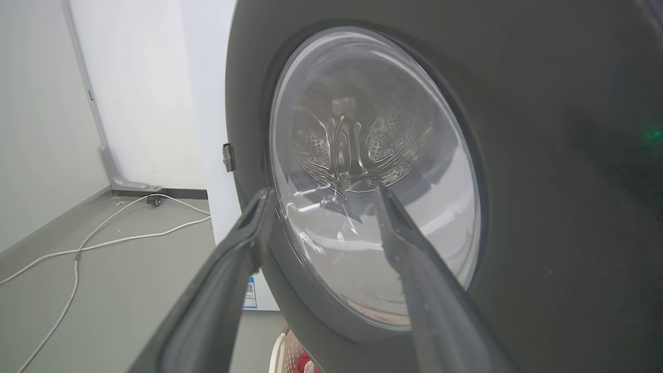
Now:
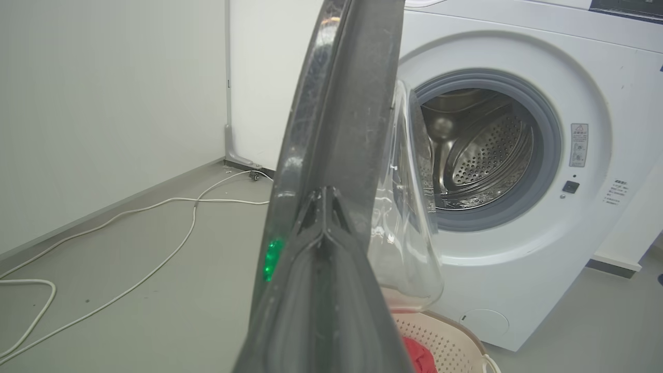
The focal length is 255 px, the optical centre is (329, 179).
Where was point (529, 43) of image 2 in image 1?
out of view
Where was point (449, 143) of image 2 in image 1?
[358, 122]
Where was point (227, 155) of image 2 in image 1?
[112, 184]
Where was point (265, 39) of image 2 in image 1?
[124, 33]
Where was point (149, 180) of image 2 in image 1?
[0, 242]
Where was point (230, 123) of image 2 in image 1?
[106, 143]
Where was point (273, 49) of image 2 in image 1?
[138, 45]
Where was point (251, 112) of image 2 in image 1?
[130, 126]
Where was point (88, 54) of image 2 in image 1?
out of view
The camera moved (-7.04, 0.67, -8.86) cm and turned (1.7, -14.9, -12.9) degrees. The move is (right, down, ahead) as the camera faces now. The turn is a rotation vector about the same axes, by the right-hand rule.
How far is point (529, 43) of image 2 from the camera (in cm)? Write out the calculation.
Same point in image 1: out of view, so can't triangulate
Estimated depth ≈ 41.8 cm
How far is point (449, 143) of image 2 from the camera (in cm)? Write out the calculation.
Same point in image 1: (358, 122)
Lens distortion: small
Without the rotation = (358, 122) rotated by (-1.7, 14.9, 12.9) degrees = (440, 142)
Parallax in x = 440 − 449 = -9 px, too small to triangulate
Estimated depth ≈ 88.3 cm
